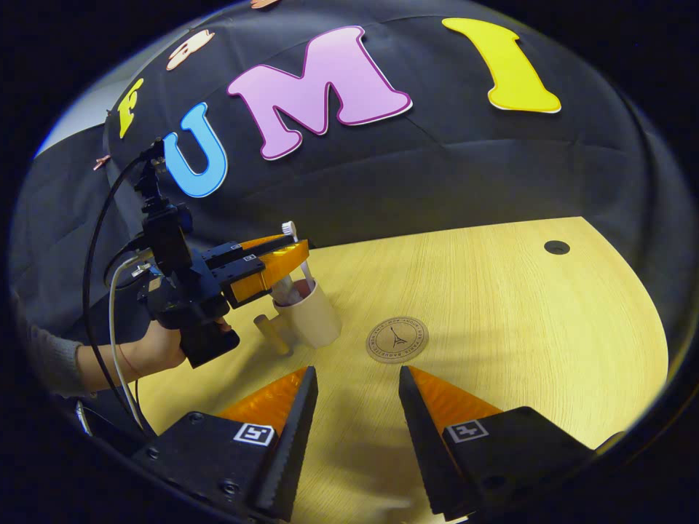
The spot at [542, 220] is at a depth of 0.40 m.
The spot at [493, 169] has a depth from the camera of 0.38 m.
Depth-wise, of the spot at [450, 388] and the spot at [499, 324], the nearer is the spot at [450, 388].
Between the spot at [460, 104] and the spot at [272, 153], the nearer to the camera turns out to be the spot at [460, 104].
The distance of the spot at [306, 235] from the spot at [499, 324] is about 0.56 m.
The distance between the lens and the spot at [306, 235] is 0.67 m.
